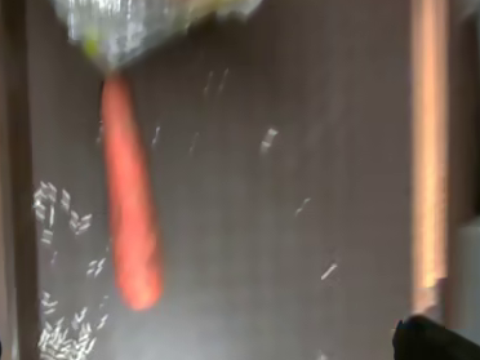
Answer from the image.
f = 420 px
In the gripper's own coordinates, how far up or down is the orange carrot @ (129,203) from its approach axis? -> Move the gripper 0.040 metres down.
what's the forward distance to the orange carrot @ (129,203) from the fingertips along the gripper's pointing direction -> Roughly 0.142 metres ahead of the tips.
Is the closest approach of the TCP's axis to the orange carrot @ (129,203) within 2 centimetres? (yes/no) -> no
